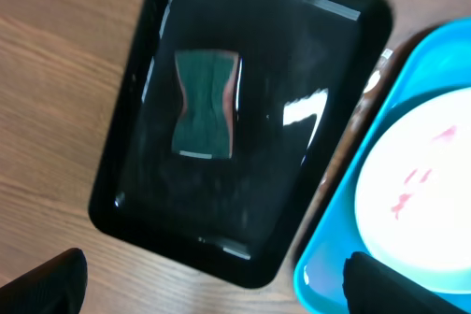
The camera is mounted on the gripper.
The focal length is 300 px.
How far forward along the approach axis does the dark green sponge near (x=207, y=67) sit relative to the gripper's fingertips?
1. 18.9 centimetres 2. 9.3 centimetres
1
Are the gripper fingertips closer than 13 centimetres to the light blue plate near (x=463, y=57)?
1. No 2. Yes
1
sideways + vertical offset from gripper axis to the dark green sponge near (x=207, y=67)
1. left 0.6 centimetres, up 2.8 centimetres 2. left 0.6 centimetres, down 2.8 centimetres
1
